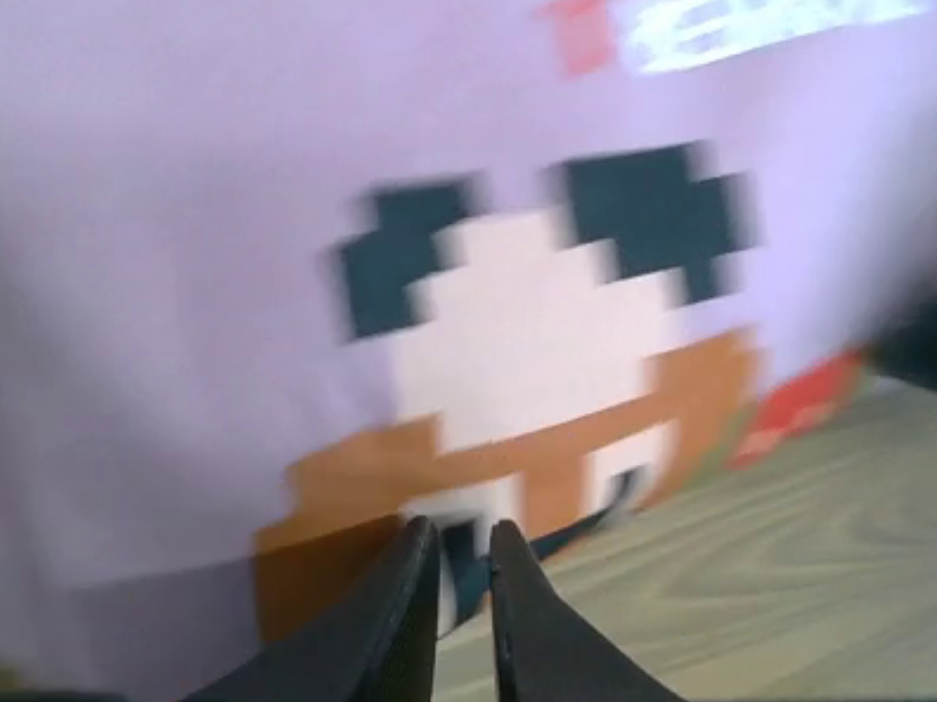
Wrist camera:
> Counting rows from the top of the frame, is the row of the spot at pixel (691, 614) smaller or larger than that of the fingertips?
larger
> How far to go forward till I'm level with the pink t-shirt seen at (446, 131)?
5.2 cm
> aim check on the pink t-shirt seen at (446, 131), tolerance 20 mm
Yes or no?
no
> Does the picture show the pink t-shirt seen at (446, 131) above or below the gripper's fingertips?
above
